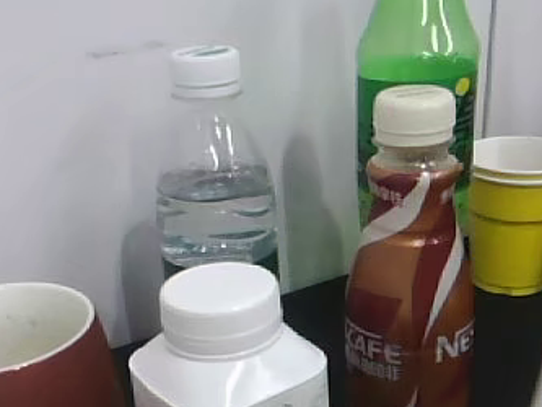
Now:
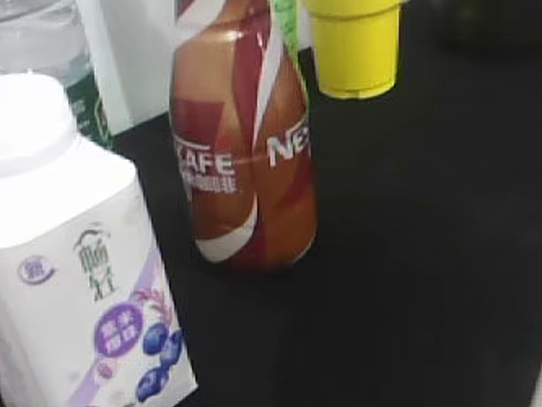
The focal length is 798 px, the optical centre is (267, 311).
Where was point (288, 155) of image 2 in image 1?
[454, 354]
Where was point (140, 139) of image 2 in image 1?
[298, 305]
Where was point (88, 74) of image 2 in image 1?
[274, 249]
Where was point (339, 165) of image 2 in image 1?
[490, 360]
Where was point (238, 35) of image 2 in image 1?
[425, 242]
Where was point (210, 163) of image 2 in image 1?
[379, 351]
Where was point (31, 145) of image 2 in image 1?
[245, 330]
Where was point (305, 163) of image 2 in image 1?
[466, 362]
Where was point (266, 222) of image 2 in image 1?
out of view
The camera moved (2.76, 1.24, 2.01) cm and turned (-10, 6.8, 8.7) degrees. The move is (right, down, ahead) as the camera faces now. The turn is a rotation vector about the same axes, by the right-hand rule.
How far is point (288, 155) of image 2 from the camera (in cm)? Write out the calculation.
In image 1: (454, 354)
Lens distortion: small
Without the rotation = (454, 354) rotated by (10, -6.8, -8.7) degrees = (351, 194)
Shift in x = 351 - 288 = 63 px
Pixels from centre = 351 - 267 = 84 px
Depth = (focal length * move right - pixels from centre * move ahead) / shift = (798 * 2.76 - 84 * 2.01) / 63 = (2202.48 - 168.84) / 63 = 2033.64 / 63 = 32.3 cm
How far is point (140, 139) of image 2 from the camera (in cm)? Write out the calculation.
In image 1: (298, 305)
Lens distortion: small
Without the rotation = (298, 305) rotated by (10, -6.8, -8.7) degrees = (191, 167)
Shift in x = 191 - 140 = 51 px
Pixels from centre = 191 - 267 = -76 px
Depth = (focal length * move right - pixels from centre * move ahead) / shift = (798 * 2.76 - (-76) * 2.01) / 51 = (2202.48 - (-152.76)) / 51 = 2355.24 / 51 = 46.2 cm
